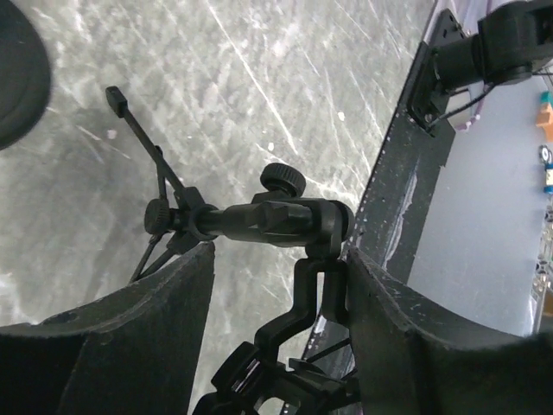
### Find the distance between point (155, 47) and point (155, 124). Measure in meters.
0.063 meters

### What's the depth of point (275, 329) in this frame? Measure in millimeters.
141 millimeters

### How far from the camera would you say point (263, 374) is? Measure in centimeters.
14.0 centimeters

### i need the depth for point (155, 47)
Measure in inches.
12.0 inches

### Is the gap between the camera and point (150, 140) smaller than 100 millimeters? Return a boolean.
False

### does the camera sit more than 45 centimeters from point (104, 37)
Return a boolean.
False

